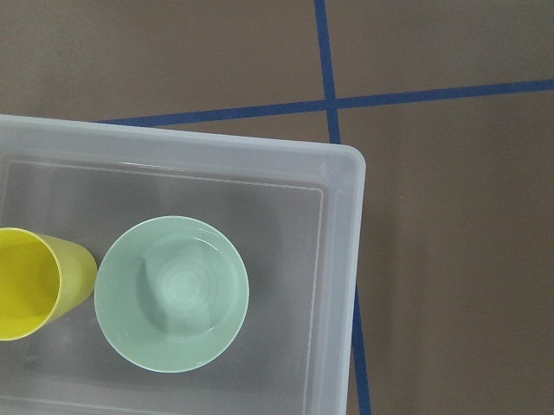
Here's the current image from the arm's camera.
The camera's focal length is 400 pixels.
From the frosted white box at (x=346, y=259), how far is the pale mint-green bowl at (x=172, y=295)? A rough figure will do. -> 17 cm
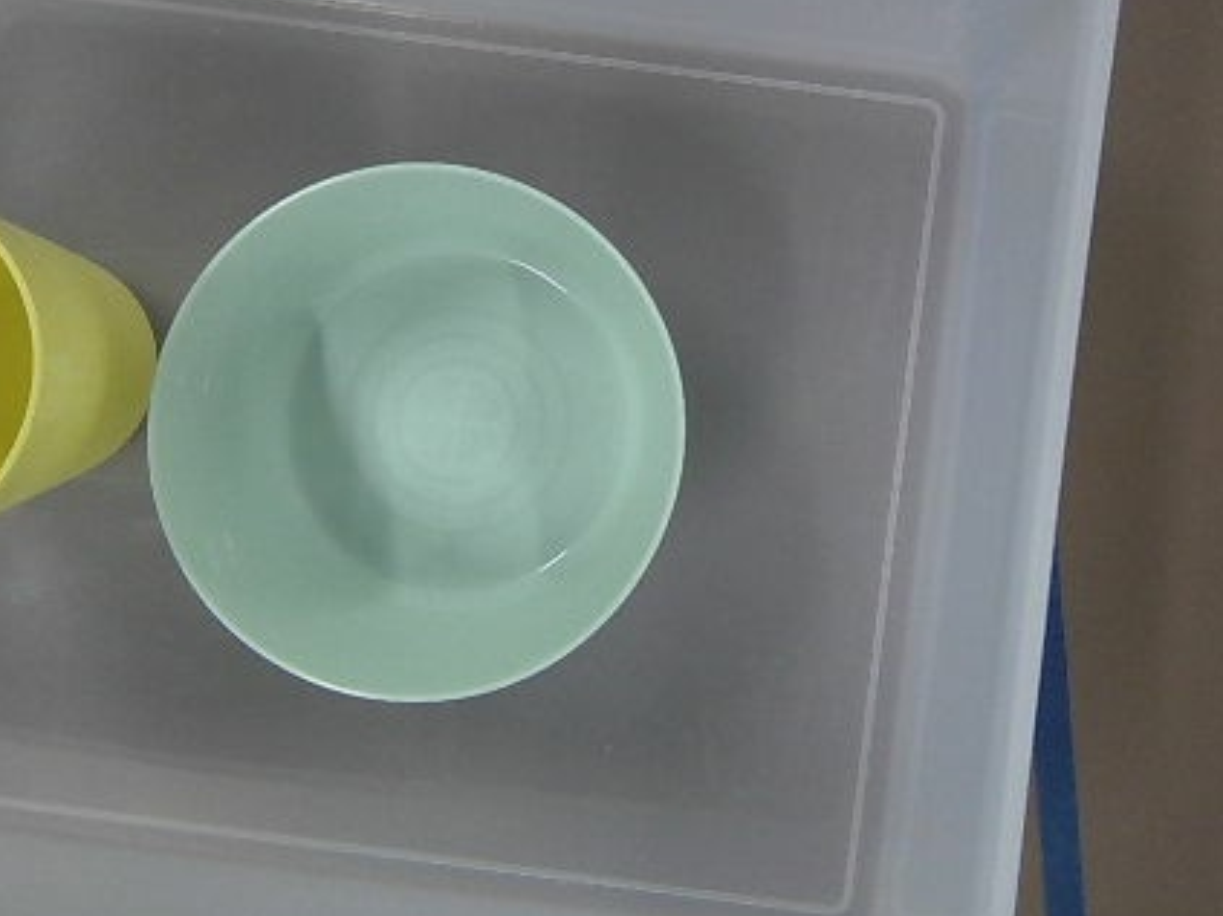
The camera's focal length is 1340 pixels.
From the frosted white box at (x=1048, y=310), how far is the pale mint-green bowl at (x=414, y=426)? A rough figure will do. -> 17 cm
